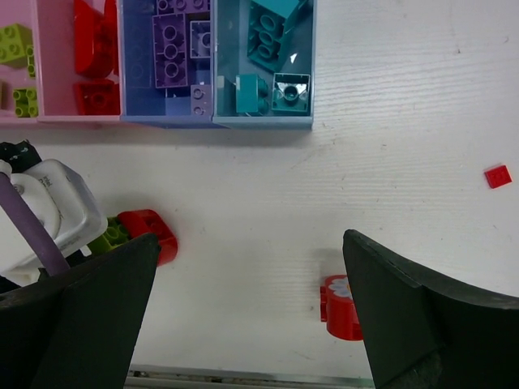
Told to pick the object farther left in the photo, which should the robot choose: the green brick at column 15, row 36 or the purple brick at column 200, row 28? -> the green brick
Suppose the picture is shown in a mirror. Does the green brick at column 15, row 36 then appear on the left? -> no
